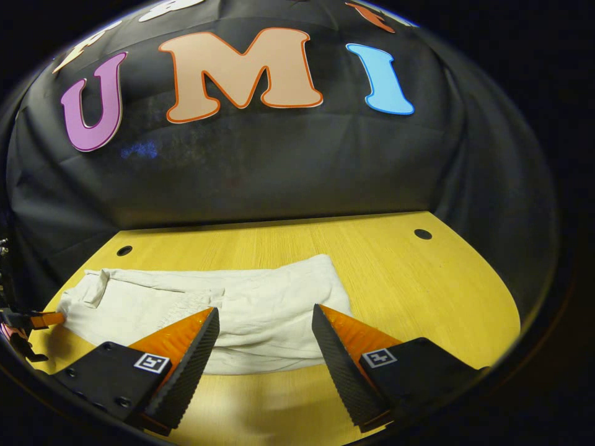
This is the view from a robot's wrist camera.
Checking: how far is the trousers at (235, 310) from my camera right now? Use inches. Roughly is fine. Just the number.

10

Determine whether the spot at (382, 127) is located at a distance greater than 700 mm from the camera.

Nope

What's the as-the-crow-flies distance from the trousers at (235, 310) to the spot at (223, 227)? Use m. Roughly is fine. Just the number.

0.33

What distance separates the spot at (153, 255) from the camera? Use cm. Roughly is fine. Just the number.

39

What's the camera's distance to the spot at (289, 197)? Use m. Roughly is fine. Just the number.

0.50

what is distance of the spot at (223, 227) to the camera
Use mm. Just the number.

534

